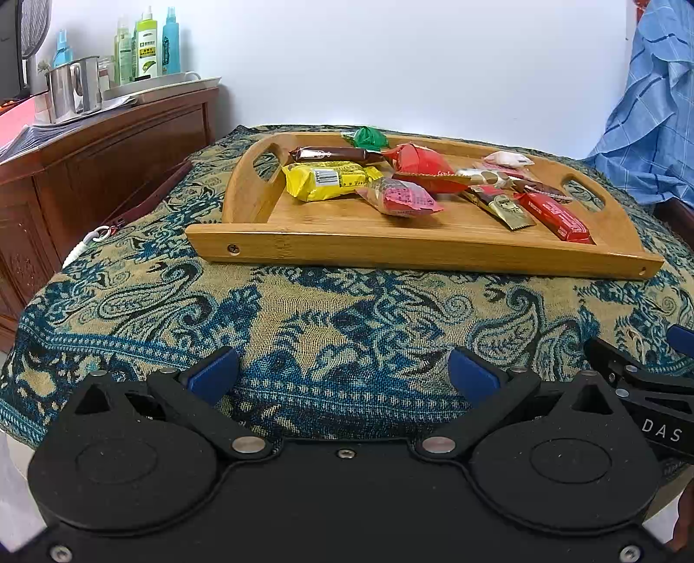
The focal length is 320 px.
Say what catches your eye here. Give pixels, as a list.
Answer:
- steel mug [76, 89]

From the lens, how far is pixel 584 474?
0.04 meters

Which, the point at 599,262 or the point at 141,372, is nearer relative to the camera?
the point at 141,372

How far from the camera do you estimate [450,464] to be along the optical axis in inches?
2.13

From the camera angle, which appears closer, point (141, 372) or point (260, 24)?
point (141, 372)

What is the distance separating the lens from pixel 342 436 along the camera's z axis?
122mm

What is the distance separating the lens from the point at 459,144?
0.38 metres

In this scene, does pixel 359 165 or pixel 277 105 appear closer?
pixel 359 165

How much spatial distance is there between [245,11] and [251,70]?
5.87 inches

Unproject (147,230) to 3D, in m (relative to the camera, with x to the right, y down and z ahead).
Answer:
(-0.177, -0.038, 0.249)

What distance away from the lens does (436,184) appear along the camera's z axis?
0.25m

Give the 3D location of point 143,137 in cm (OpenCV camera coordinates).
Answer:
(-28.7, -19.2, 36.4)

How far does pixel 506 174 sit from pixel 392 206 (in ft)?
0.56

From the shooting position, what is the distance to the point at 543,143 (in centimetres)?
64.6

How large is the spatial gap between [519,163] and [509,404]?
0.34m

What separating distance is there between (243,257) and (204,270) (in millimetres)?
31

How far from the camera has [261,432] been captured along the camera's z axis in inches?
4.75

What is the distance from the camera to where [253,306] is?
17.6 centimetres
